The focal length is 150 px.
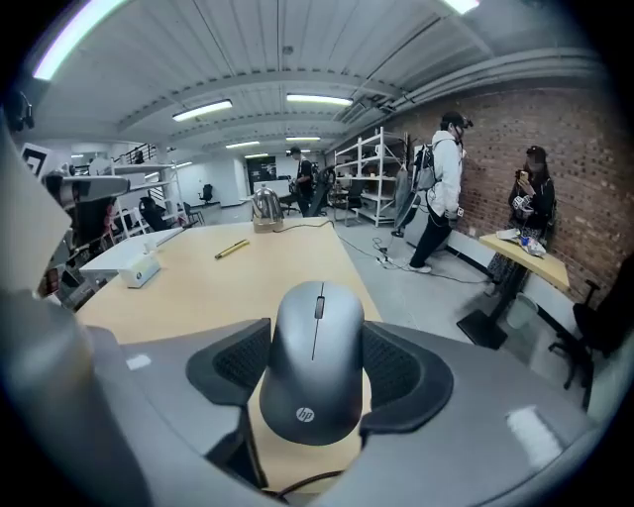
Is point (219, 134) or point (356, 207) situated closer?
point (356, 207)

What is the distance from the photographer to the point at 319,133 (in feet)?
15.40

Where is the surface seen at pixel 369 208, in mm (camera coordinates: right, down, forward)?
(1426, -1099, 3941)

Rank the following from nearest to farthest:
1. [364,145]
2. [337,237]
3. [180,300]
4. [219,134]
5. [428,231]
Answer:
[180,300] → [337,237] → [428,231] → [364,145] → [219,134]

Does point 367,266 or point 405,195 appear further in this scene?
point 405,195

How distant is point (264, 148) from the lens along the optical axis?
16.301 ft

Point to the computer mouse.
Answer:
[313, 338]

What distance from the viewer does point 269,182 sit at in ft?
7.99

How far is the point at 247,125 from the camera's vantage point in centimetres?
324.2

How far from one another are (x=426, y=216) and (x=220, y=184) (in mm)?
6970

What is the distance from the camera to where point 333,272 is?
0.41 meters

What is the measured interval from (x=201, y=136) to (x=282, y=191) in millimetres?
3958

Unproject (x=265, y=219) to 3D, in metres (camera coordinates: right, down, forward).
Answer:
(-0.244, -0.139, 0.690)

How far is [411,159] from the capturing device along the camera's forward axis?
95.88 inches

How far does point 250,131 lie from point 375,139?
13.322 feet

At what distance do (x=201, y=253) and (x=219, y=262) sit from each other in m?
0.15

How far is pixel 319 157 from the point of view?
5.38 meters

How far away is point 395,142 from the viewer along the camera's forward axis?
8.512 feet
